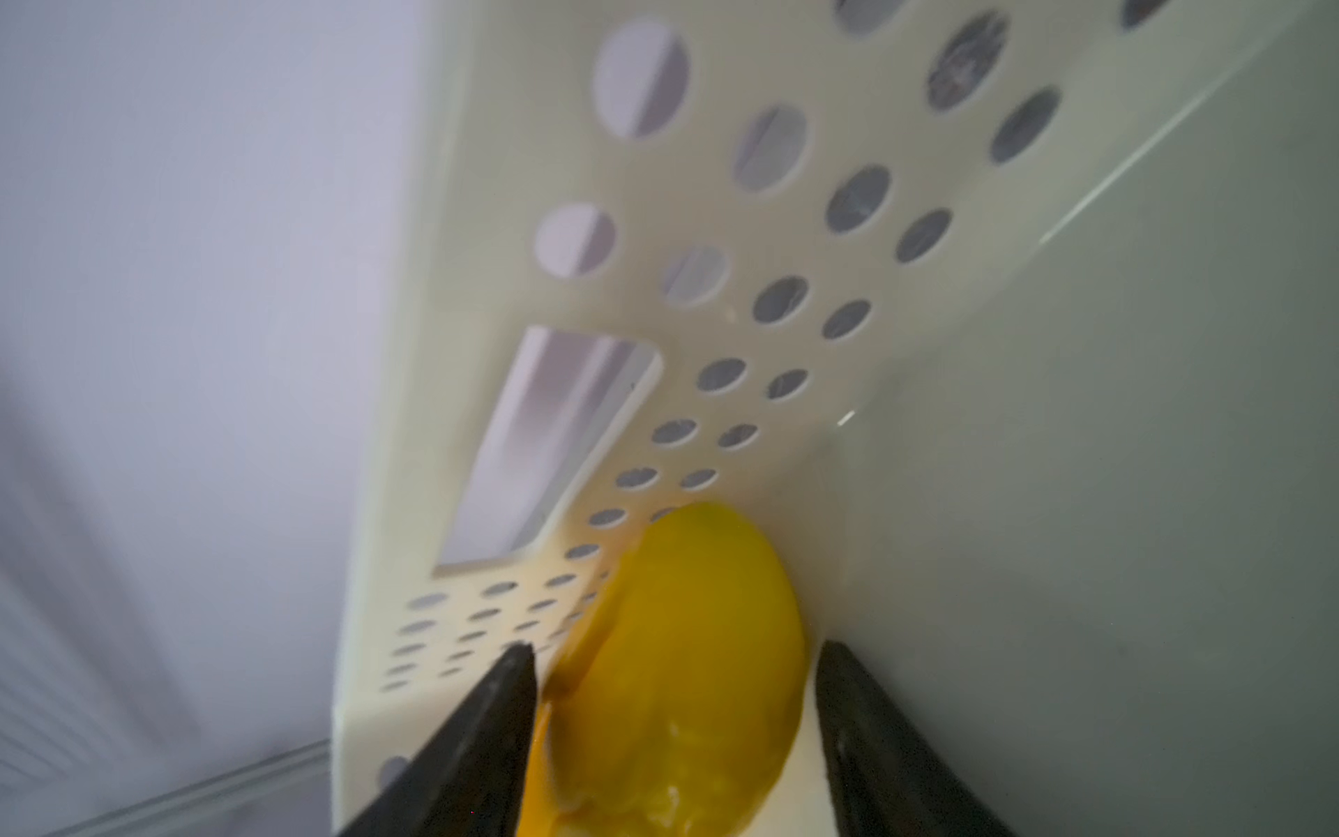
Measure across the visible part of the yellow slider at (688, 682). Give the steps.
Real size ≈ 4.8 cm
Opposite edges: (560, 659), (801, 703)
Apparent size = √((801 − 560)² + (703 − 659)²) = 245 px
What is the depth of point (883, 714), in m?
0.073
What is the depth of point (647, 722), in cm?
8.1
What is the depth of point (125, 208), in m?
0.102
